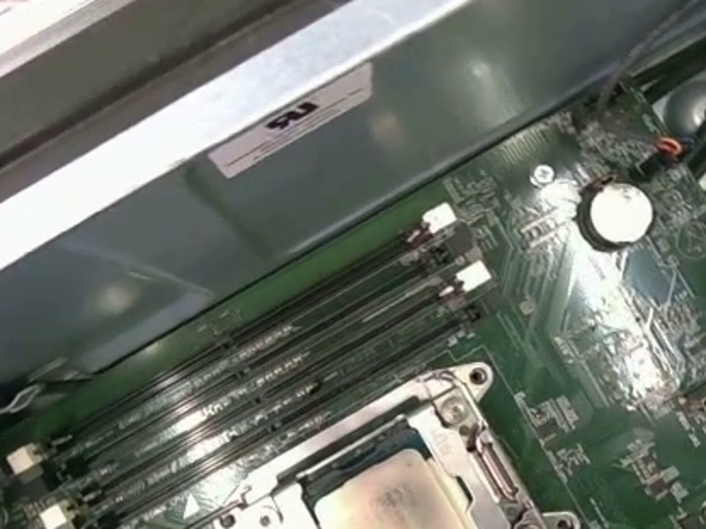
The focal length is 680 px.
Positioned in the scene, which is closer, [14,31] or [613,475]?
[613,475]

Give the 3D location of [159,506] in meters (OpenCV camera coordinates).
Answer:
(-0.063, 0.079, 0.214)

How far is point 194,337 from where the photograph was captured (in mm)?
220

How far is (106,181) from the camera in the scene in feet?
0.248

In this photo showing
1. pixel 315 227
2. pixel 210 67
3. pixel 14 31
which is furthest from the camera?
pixel 14 31

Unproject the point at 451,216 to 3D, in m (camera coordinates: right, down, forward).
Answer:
(0.030, -0.014, 0.208)

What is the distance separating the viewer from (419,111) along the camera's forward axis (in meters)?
0.150

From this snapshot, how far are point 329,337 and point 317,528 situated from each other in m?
0.060

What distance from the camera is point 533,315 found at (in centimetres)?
22.1

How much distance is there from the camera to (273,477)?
0.700 ft

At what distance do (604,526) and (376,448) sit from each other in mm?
79

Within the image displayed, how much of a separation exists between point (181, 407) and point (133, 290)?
0.223 feet

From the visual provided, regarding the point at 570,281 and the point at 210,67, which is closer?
the point at 210,67

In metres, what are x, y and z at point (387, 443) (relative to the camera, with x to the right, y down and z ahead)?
(0.011, 0.057, 0.212)

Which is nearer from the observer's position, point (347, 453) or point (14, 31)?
point (347, 453)

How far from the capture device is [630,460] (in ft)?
0.707

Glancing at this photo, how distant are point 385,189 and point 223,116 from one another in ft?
0.453

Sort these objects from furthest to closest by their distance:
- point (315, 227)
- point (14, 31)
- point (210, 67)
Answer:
point (14, 31)
point (315, 227)
point (210, 67)

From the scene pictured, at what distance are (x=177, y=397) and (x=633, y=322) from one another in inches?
5.95

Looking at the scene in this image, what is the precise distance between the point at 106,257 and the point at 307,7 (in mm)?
72

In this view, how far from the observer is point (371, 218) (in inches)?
8.81

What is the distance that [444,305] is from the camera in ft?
0.714

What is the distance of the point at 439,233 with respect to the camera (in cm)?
21.4
